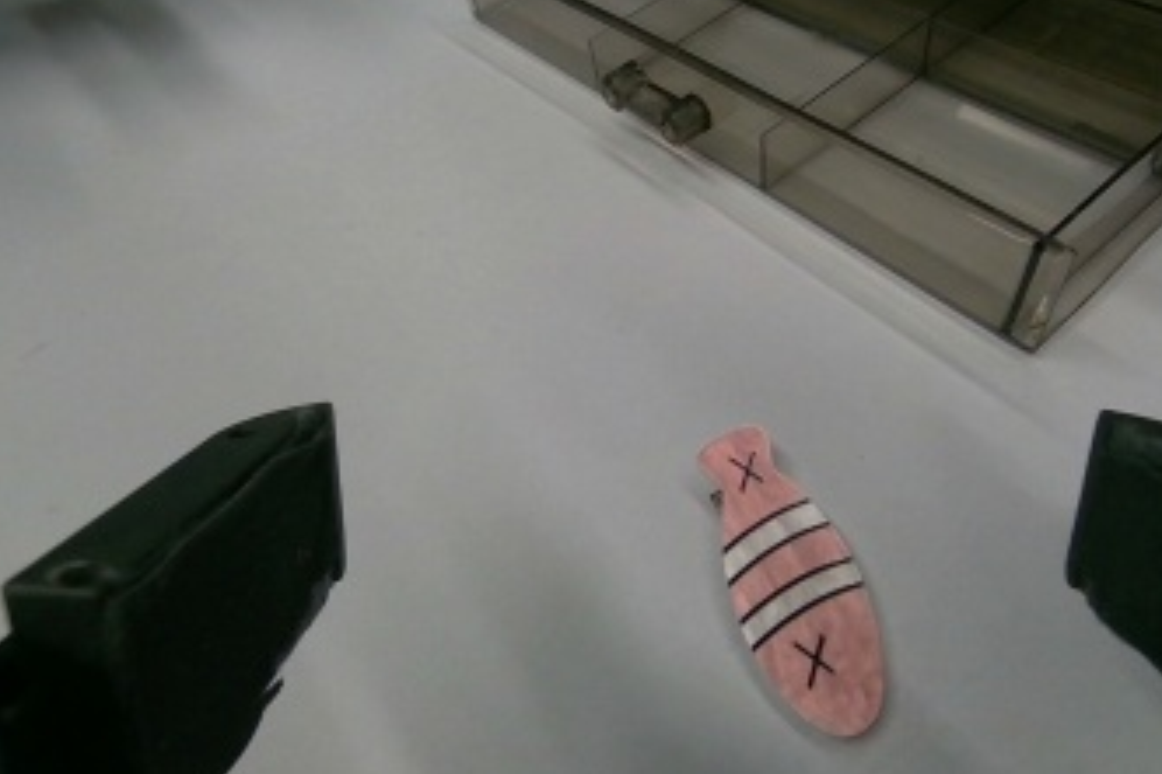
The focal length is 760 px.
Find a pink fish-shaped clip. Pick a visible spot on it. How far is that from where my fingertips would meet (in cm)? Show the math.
Where the fingertips would meet: at (685, 415), depth: about 11.2 cm
Pink fish-shaped clip: at (799, 593), depth: about 13.6 cm
Forward = object depth - fingertip depth = 13.6 - 11.2 = 2.4 cm
Right of the fingertips: about 2.2 cm
Down from the fingertips: about 3.3 cm
Distance = sqrt(forward^2 + right^2 + down^2) = sqrt(2.4^2 + 2.2^2 + 3.3^2) = 4.6 cm
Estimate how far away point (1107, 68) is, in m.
0.190
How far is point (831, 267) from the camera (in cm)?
18.6
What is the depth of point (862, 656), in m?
0.129
